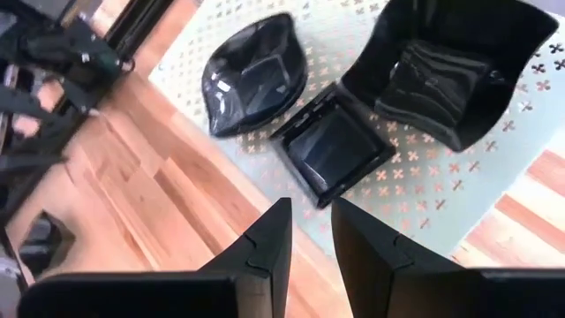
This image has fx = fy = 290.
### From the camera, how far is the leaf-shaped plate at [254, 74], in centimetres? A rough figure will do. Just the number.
22

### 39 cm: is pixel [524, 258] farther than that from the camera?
no

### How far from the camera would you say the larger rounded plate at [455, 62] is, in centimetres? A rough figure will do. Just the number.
19

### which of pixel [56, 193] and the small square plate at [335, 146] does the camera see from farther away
pixel [56, 193]

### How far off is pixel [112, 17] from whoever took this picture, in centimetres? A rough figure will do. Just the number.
58

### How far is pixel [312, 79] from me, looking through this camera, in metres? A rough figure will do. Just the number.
0.23

